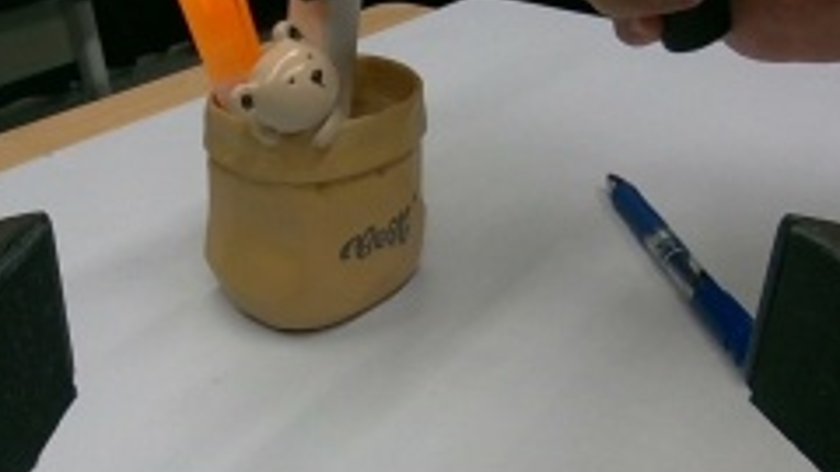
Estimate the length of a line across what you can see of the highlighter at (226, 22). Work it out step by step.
Physical size ≈ 1.9 cm
Edge pixels: (193, 34), (250, 15)
Size in pixels = √((250 - 193)² + (34 - 15)²) = 60 px
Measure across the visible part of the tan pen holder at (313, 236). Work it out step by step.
Physical size ≈ 7.3 cm
Edge pixels: (213, 195), (419, 190)
Size in pixels = √((419 - 213)² + (195 - 190)²) = 206 px
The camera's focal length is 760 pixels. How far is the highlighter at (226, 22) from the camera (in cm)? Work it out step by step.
Distance = focal length × physical size / size in pixels = 760 × 1.9 / 60 = 24.1 cm
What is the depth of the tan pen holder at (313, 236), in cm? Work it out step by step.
Distance = focal length × physical size / size in pixels = 760 × 7.3 / 206 = 26.9 cm
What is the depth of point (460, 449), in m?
0.230
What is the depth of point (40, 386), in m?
0.090
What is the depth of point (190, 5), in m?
0.233
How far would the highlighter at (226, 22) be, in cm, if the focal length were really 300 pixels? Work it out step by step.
Distance = focal length × physical size / size in pixels = 300 × 1.9 / 60 = 9.5 cm
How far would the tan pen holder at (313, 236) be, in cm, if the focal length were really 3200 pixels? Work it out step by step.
Distance = focal length × physical size / size in pixels = 3200 × 7.3 / 206 = 113.4 cm
